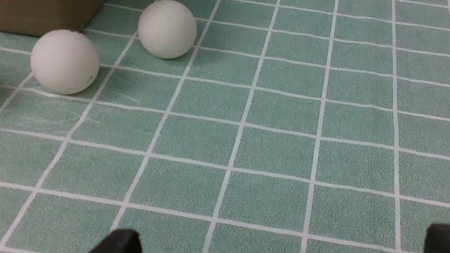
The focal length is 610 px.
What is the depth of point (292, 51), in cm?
45.3
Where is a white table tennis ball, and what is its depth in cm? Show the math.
Position in the image: (165, 26)
Edge pixels: (138, 29), (196, 29)
Size in the image = 196 - 138 = 58 px
Real size ≈ 3.9 cm
Depth = focal length · real size / size in the image = 610 · 3.9 / 58 = 41.0 cm
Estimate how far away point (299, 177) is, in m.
0.348
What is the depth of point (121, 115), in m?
0.380
